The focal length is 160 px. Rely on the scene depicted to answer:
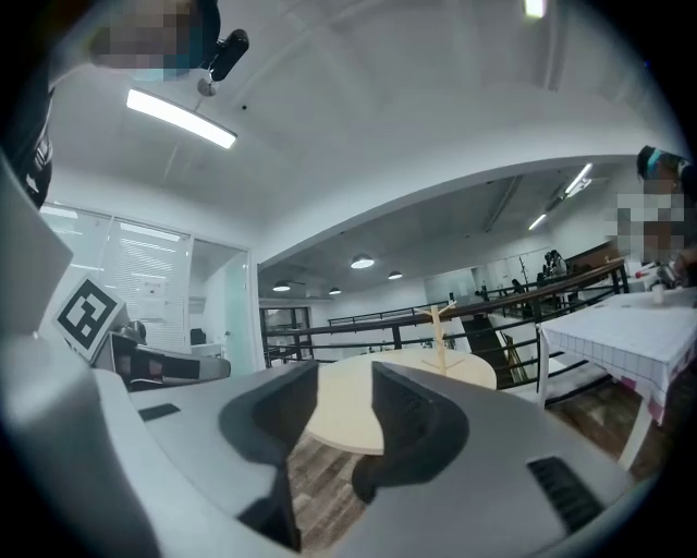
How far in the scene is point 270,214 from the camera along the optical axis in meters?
2.679

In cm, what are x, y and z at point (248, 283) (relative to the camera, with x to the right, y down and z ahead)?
(-151.9, 3.3, 238.5)

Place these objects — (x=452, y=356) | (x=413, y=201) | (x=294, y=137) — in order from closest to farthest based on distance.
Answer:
(x=452, y=356)
(x=413, y=201)
(x=294, y=137)

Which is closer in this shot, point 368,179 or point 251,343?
point 368,179

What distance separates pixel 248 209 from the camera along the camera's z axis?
262.9 cm

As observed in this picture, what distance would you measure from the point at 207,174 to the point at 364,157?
253.6cm

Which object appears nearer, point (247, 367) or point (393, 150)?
point (393, 150)

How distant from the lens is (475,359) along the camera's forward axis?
69.0cm

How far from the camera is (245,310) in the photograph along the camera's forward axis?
2324mm

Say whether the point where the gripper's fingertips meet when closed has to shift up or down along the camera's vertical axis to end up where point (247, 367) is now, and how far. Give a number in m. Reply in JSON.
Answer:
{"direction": "down", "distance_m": 1.313}

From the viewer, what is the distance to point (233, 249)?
230.6 centimetres

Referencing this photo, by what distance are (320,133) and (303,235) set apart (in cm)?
152.3

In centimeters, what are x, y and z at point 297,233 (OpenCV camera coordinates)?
(-66.2, -67.5, 221.1)

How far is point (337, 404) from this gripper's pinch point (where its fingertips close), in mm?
631

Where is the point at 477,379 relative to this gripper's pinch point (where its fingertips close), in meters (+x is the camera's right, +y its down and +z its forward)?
(0.543, 0.344, 0.392)

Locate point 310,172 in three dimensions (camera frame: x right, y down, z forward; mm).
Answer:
(-539, -1724, 2294)

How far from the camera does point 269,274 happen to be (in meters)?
5.429

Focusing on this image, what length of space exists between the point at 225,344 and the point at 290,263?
11.903ft

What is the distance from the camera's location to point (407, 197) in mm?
1526

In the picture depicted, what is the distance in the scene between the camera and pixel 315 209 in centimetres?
211.5

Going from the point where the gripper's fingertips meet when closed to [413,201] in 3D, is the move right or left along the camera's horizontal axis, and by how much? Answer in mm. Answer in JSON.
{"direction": "right", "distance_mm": 734}

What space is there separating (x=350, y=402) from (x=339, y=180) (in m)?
2.304

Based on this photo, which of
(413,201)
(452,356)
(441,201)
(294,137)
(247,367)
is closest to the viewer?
(452,356)

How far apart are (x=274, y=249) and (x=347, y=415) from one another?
2457 mm

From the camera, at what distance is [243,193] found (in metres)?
2.529

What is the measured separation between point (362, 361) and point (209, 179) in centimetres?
347.9

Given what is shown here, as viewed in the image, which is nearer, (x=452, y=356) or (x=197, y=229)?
(x=452, y=356)
